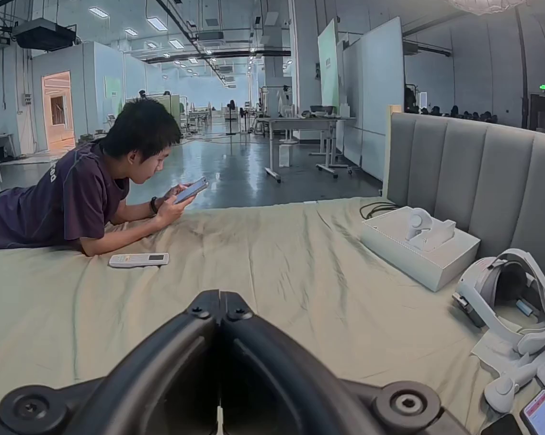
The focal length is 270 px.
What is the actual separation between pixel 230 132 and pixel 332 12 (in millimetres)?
3859

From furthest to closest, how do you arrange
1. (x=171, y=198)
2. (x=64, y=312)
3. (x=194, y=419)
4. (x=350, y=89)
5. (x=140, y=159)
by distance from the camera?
1. (x=350, y=89)
2. (x=171, y=198)
3. (x=140, y=159)
4. (x=64, y=312)
5. (x=194, y=419)

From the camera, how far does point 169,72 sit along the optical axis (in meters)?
6.16

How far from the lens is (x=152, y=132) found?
2.229 ft

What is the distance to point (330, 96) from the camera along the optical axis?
3.92 meters

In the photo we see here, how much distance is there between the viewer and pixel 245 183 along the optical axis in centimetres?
318.2

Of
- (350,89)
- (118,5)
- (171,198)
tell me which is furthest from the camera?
(118,5)

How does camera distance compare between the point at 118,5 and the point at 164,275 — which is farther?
the point at 118,5

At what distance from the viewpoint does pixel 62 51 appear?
15.738 ft

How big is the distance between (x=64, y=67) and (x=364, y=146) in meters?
7.51

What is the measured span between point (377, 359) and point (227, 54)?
7386 mm

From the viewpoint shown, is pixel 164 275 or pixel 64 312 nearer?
pixel 64 312

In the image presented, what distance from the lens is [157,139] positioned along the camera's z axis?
0.69 m

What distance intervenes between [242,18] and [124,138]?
25.041 ft

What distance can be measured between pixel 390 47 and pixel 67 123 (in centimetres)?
766.4

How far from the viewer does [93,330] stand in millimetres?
406

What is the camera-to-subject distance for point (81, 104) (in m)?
5.48

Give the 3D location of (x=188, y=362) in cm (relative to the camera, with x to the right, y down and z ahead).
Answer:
(-2.2, 4.3, 7.1)

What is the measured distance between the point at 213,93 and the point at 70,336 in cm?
713.3

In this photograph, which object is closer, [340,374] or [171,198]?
[340,374]

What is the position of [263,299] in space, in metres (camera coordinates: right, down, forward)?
(-0.014, 0.171, 0.554)

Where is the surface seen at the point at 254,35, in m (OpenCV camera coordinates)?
(-0.315, -4.938, 6.342)

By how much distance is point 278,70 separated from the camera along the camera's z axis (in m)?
6.42
